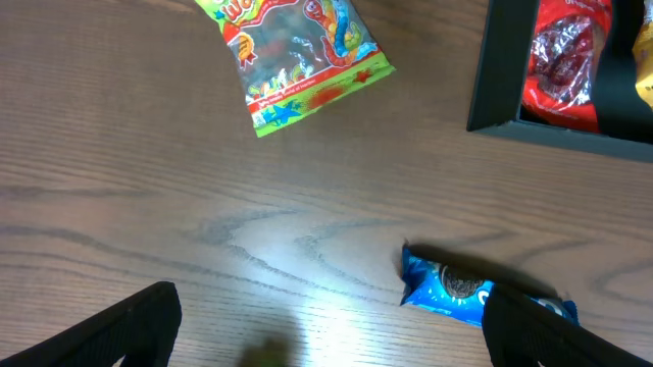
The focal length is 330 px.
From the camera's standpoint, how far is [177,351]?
33.8 centimetres

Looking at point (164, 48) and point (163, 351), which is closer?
point (163, 351)

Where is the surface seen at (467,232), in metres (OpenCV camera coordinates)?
(0.141, 0.050, 0.336)

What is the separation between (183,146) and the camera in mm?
327

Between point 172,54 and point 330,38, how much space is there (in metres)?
0.156

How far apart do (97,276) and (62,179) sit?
0.103 m

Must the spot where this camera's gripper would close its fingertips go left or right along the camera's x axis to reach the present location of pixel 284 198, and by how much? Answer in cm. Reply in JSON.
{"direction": "left", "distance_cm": 4.4}

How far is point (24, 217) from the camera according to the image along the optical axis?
0.328 meters

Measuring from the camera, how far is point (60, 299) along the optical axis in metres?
0.333

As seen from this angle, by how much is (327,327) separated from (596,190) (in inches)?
12.21

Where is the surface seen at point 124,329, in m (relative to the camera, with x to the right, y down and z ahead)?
(-0.046, 0.033, 0.074)

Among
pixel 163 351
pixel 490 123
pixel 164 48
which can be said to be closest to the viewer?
pixel 163 351

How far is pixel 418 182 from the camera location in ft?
1.092

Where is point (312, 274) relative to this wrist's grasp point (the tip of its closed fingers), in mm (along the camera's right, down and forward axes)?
(-15, 59, 241)

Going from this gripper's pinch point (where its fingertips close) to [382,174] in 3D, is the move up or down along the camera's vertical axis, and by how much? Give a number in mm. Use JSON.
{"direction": "up", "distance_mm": 43}

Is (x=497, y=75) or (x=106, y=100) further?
(x=106, y=100)

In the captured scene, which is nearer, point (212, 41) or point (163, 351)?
point (163, 351)

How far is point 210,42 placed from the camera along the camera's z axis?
1.055ft

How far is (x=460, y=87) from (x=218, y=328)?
0.345m

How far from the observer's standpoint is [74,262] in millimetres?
331

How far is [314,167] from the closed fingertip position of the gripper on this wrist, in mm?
240

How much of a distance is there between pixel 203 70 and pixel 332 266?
23.2 centimetres

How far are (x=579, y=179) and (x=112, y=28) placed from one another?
0.489m

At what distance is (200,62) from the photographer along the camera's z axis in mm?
323

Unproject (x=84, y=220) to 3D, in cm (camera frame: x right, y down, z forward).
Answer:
(-24.5, 3.7, 32.9)

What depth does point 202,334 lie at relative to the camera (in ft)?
1.107

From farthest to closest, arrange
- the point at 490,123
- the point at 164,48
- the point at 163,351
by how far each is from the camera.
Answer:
the point at 164,48 > the point at 490,123 > the point at 163,351
